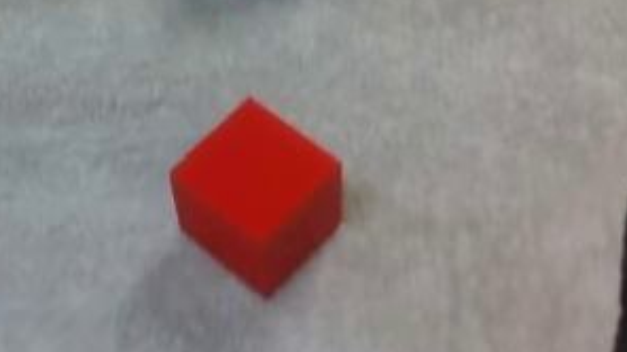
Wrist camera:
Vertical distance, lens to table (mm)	390
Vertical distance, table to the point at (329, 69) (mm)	0
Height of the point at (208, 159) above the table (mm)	36
